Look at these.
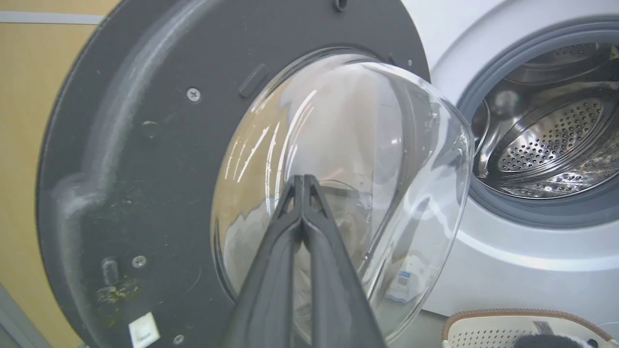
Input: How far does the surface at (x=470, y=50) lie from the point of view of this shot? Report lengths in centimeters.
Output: Approx. 36.5 cm.
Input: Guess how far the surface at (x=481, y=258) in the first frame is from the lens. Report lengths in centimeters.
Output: Approx. 46.4 cm.
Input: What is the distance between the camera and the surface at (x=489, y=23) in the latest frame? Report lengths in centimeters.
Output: Approx. 34.1 cm.
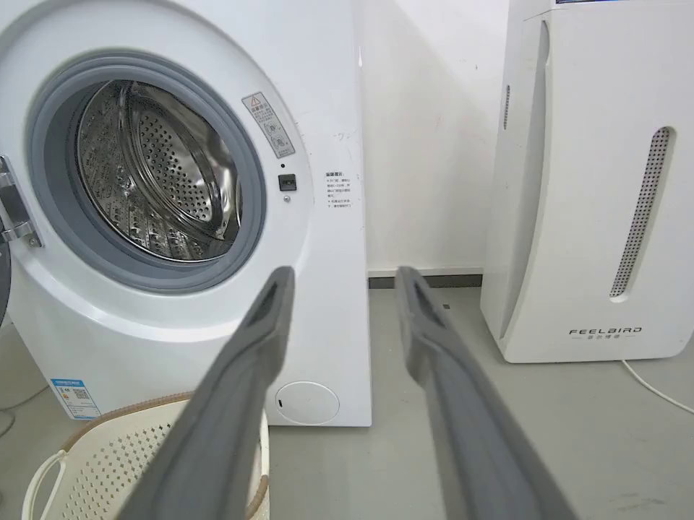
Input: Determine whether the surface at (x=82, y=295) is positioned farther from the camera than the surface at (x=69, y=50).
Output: Yes.
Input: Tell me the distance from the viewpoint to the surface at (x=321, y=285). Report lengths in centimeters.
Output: Approx. 51.1 cm.
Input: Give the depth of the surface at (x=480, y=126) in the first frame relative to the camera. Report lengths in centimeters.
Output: Approx. 69.9 cm.
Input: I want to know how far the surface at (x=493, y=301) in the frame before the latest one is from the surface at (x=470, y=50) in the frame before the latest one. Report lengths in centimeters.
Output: Approx. 51.3 cm.
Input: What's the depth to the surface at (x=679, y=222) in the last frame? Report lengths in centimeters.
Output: Approx. 59.8 cm.
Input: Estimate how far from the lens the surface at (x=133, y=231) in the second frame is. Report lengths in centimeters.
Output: Approx. 76.5 cm.
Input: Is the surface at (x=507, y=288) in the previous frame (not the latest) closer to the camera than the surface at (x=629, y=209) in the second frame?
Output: Yes.
